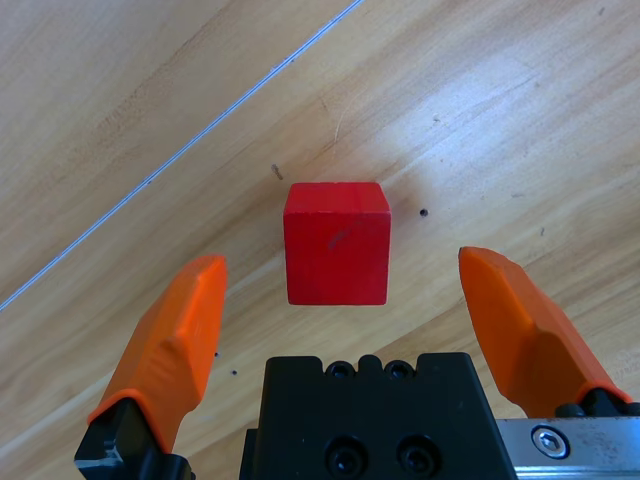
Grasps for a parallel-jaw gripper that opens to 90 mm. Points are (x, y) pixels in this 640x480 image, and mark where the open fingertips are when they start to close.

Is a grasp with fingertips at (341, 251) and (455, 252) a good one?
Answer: No

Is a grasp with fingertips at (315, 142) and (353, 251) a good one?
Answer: No

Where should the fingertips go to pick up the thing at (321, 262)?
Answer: [[266, 231], [406, 231]]

